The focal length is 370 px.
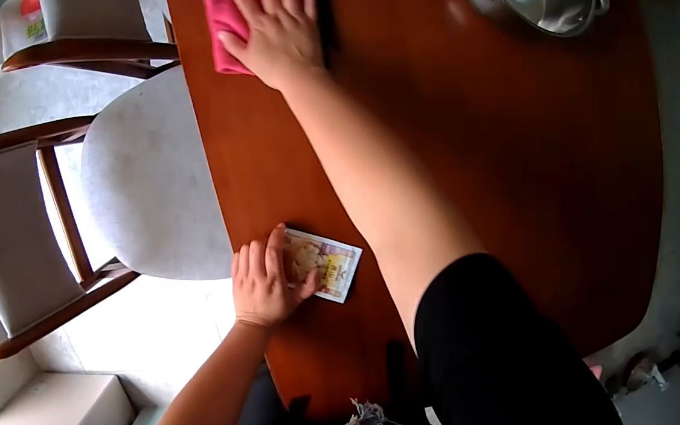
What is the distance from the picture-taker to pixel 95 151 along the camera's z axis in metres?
0.723

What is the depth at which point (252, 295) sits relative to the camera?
48.9 cm

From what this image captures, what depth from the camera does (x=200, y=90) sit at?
0.463 meters

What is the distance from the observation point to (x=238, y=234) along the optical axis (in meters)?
0.517

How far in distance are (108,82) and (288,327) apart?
114.5 centimetres

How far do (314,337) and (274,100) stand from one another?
13.76 inches

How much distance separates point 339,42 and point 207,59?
0.179m

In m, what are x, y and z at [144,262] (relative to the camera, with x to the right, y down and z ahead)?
(-0.465, 0.118, 0.796)

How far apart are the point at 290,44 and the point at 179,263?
58.1 cm

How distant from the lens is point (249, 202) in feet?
1.647

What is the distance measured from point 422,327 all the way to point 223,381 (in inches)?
9.56

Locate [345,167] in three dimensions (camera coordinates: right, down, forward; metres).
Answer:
(0.006, -0.045, 0.375)

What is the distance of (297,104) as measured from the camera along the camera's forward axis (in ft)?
1.336

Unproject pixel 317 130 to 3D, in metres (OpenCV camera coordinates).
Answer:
(-0.022, -0.088, 0.393)

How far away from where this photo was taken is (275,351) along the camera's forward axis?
1.807 ft

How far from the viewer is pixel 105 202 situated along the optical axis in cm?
75.7

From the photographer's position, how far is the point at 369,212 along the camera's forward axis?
0.361 m
